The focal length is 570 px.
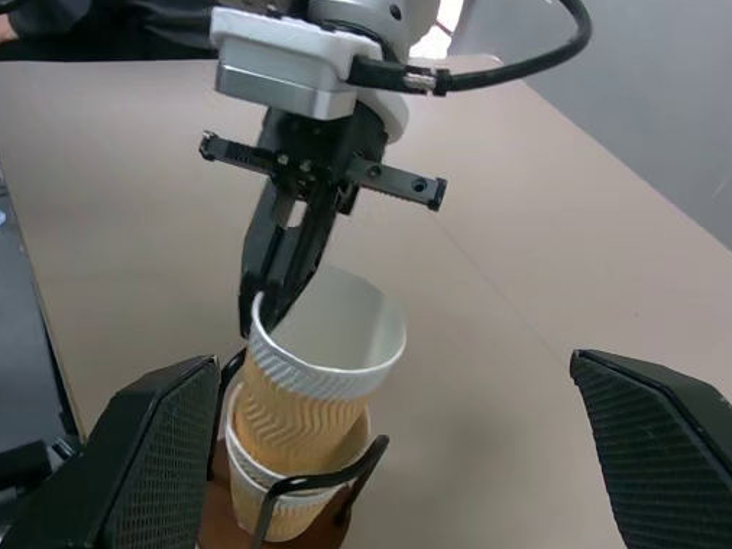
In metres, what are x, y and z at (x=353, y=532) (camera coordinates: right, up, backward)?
(-0.008, -0.167, -0.359)

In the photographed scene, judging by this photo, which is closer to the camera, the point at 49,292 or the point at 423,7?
the point at 423,7

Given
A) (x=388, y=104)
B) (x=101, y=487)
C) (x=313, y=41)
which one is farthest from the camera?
(x=388, y=104)

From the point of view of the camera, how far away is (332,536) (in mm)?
349

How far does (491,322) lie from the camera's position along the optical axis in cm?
54.2

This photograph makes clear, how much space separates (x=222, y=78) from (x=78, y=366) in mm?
289

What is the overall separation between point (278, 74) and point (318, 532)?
0.281 m

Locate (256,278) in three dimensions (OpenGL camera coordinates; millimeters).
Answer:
(-48, -2, -249)

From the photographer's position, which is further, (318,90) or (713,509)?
(318,90)

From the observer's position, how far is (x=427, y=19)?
267mm

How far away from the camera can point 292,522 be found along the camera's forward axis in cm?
30.9

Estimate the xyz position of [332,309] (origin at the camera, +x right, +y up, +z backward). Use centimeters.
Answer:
(-1.7, -1.8, -28.5)

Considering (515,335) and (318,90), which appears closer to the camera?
(318,90)

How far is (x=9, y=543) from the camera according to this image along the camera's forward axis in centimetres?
5.6

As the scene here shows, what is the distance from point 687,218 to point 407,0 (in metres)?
0.740

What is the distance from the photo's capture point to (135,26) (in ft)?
3.381

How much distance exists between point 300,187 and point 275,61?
3.09 inches

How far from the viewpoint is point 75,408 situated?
0.364 metres

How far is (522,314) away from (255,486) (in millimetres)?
357

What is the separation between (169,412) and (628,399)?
0.222ft

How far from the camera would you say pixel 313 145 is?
0.809ft

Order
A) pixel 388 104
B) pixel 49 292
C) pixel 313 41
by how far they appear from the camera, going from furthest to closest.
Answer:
pixel 49 292 → pixel 388 104 → pixel 313 41

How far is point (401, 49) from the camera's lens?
0.251m
